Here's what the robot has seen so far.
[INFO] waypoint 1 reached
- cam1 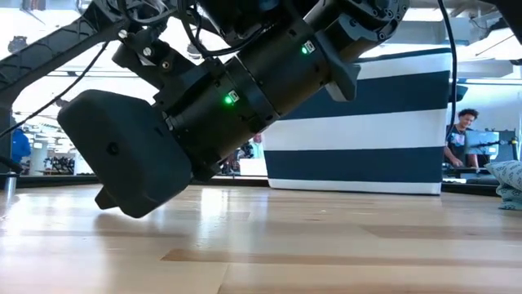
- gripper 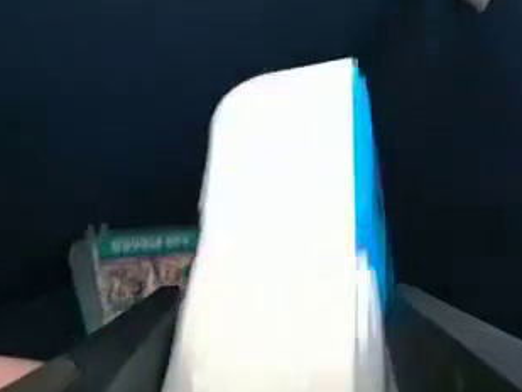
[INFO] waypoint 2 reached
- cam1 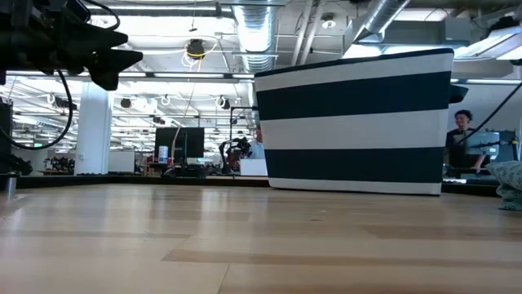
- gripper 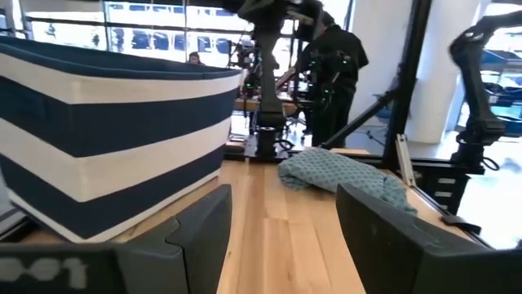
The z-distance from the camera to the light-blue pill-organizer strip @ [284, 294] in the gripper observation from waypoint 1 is 8 cm.
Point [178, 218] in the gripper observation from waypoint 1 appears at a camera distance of 31 cm.
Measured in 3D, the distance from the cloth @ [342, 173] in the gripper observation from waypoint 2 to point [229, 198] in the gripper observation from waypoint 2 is 53 cm.
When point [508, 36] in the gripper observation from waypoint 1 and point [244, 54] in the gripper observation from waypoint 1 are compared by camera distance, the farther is point [508, 36] in the gripper observation from waypoint 1.
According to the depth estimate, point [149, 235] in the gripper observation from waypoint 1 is 29 cm from the camera.
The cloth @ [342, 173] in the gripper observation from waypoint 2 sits 59 cm from the camera.
